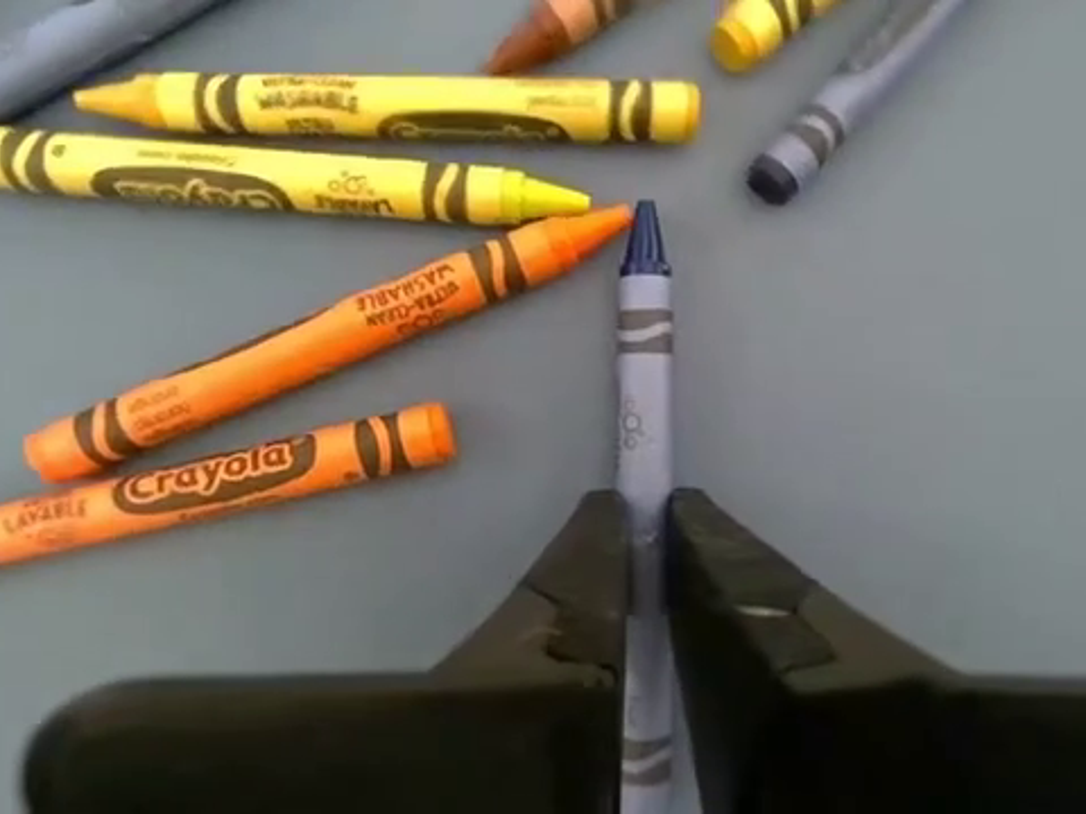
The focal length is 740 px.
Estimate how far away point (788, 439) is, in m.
0.112
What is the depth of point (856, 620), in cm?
6.6
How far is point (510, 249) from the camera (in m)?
0.107
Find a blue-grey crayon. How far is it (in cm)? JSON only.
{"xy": [883, 57], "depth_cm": 11.1}
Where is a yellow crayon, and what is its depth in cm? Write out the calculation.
Pixel: (451, 109)
Edge pixels: (75, 103), (697, 111)
Span in the image = √((697 - 75)² + (111 - 103)²) = 622 px
Real span ≈ 9.2 cm
Distance = focal length · real span / span in the image = 740 · 9.2 / 622 = 10.9 cm
